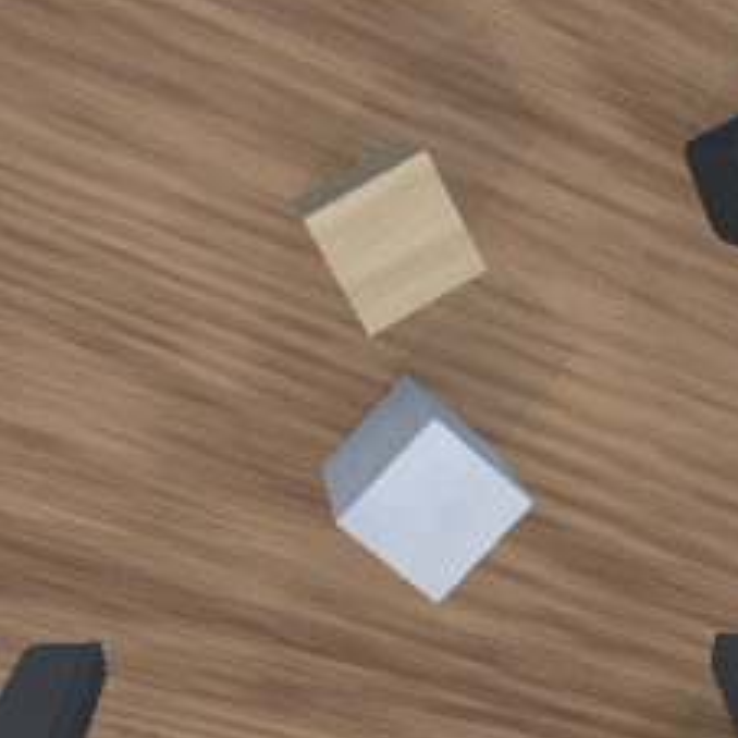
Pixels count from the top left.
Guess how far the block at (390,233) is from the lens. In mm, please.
Around 218 mm
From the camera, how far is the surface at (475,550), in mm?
Around 241 mm
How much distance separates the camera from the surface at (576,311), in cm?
Around 26.4 cm
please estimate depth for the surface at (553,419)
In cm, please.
Around 27.2 cm
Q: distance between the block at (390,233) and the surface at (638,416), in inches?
Around 4.0 in
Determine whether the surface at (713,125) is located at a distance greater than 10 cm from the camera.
Yep
